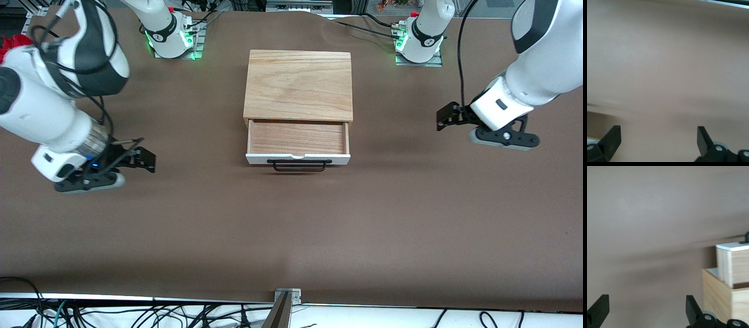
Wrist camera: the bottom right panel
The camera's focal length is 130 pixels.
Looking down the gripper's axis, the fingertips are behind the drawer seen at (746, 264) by 227 mm.
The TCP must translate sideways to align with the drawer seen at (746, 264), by 282 mm right.
